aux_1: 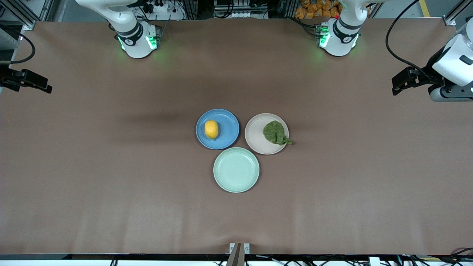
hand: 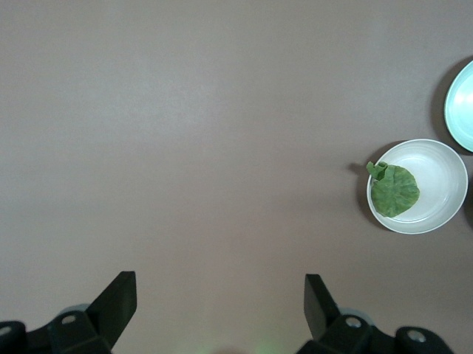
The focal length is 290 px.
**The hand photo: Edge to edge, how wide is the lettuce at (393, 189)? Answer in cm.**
9.3

